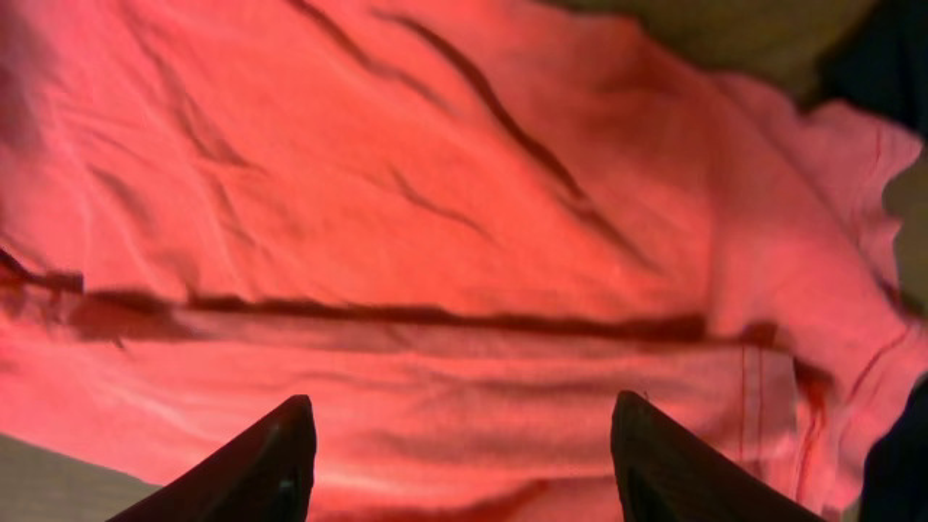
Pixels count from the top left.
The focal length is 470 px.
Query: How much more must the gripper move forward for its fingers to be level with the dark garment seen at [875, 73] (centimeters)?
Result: 13.2 cm along the approach axis.
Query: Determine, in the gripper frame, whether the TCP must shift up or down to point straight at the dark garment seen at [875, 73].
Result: It's up.
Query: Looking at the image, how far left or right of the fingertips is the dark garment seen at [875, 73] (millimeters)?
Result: Best guess: 167 mm right.
